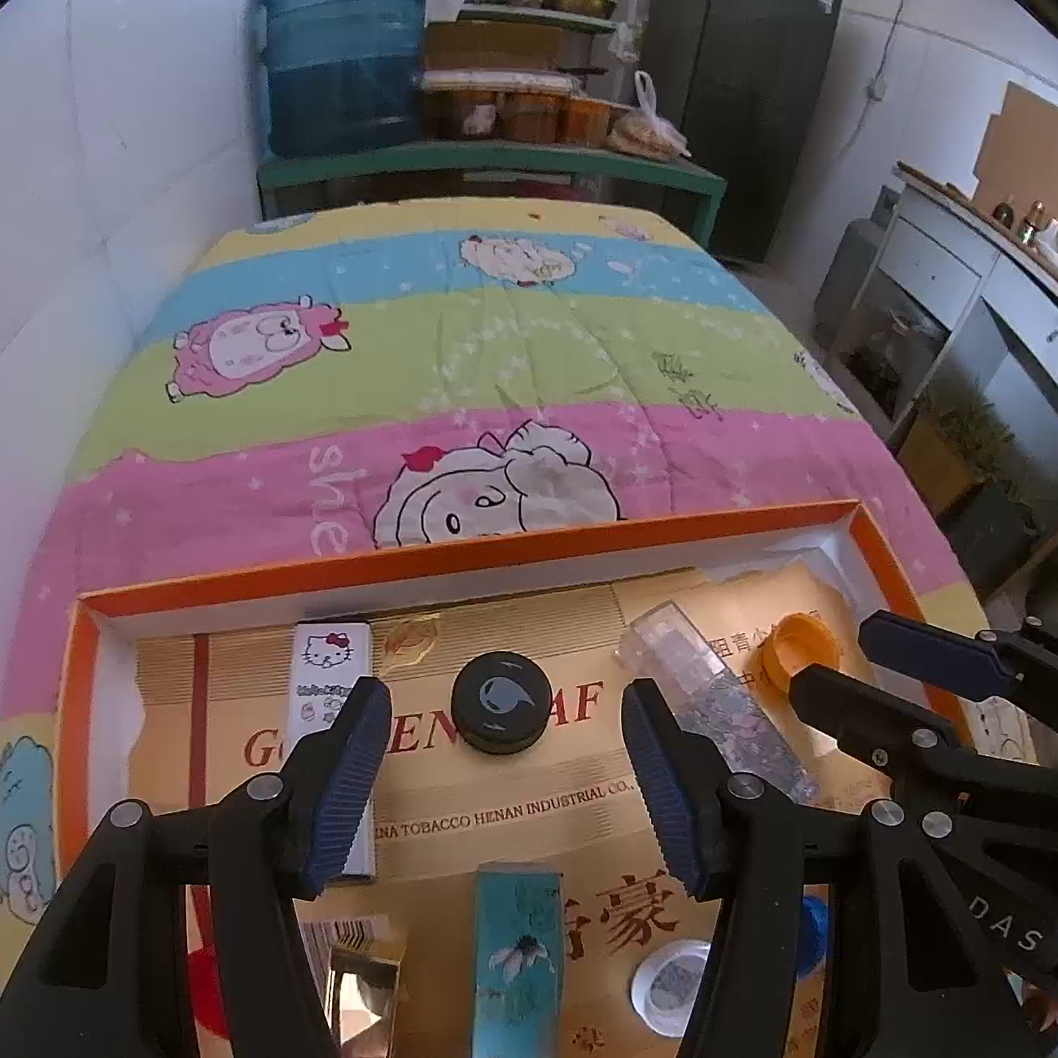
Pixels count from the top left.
Moving the teal box located at 517,898 toward the shallow orange-rimmed box located at 101,706: is that a move to the left or to the right in this view? -> Left.
Is a finger opening of 17 mm wide enough for the black round cap located at 499,692? -> No.
For reaching the teal box located at 517,898, does the shallow orange-rimmed box located at 101,706 go up or down in the picture? -> Down.
